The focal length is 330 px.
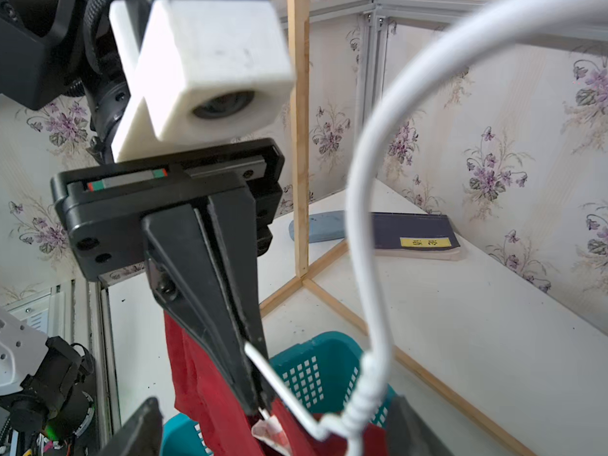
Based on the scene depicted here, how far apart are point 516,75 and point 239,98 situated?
2.105 ft

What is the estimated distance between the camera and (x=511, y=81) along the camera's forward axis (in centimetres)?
58.4

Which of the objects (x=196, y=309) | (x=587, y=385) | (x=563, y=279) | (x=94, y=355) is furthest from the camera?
(x=563, y=279)

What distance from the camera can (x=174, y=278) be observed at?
0.123m

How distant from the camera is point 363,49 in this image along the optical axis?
0.776 m

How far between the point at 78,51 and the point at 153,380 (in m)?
0.475

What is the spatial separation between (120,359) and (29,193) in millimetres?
329

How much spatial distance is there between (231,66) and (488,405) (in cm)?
54.2

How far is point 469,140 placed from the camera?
0.678 m

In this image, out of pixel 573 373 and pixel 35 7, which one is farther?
pixel 573 373

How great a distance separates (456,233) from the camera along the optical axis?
73.2 cm

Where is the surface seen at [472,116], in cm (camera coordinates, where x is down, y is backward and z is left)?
(-19.6, -65.8, -31.4)

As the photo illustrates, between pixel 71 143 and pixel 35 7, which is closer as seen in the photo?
pixel 35 7

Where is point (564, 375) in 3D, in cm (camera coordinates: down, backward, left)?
(19.5, -50.3, -36.4)

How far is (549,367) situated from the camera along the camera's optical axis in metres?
0.513

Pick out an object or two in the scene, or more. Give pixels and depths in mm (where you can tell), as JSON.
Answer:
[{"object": "white wire hanger", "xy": [362, 202]}, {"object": "dark book", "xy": [416, 238], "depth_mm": 705}]

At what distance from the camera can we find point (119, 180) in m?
0.124

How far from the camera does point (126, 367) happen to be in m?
0.512
